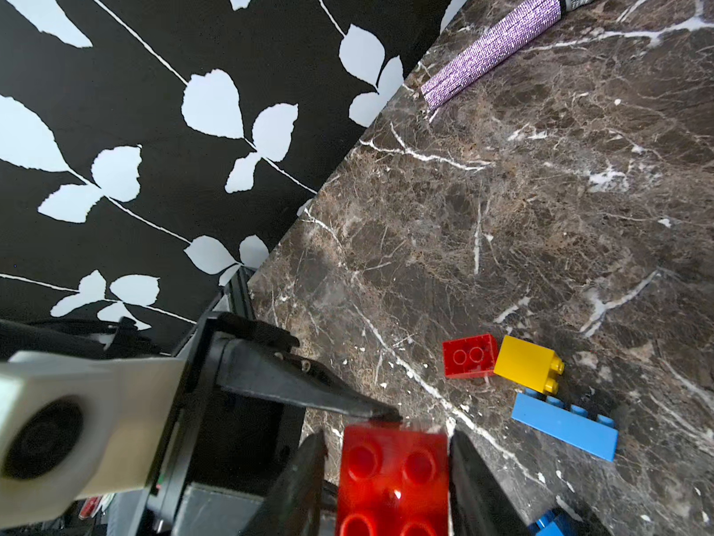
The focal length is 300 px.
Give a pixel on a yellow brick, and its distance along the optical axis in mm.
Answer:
(529, 365), 226 mm

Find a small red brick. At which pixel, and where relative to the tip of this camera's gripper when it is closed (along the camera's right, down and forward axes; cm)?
(469, 356), offset (9.7, 2.4, 17.6)

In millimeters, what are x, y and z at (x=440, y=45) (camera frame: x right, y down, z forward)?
(147, -357, 517)

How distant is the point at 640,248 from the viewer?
0.755 ft

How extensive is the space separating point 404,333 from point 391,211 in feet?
0.575

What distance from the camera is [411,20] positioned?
554 millimetres

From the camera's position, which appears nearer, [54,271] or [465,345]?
[465,345]

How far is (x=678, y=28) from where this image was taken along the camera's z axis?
0.899 ft

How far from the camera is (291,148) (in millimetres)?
599

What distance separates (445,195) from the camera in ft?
1.268

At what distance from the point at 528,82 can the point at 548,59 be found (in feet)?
0.108

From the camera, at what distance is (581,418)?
193mm

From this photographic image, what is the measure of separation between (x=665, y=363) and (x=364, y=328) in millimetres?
288

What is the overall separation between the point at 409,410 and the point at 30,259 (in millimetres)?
654

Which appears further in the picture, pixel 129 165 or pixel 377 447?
pixel 129 165

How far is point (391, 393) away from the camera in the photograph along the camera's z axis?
0.331 metres

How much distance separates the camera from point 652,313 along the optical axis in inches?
8.30

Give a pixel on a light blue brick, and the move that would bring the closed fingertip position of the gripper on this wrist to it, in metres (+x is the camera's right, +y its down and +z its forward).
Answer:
(565, 427), offset (0.138, 0.052, 0.103)

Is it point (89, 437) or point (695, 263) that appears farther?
point (695, 263)

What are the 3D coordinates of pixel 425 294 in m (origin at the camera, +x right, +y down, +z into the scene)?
(0.083, 0.029, 0.350)
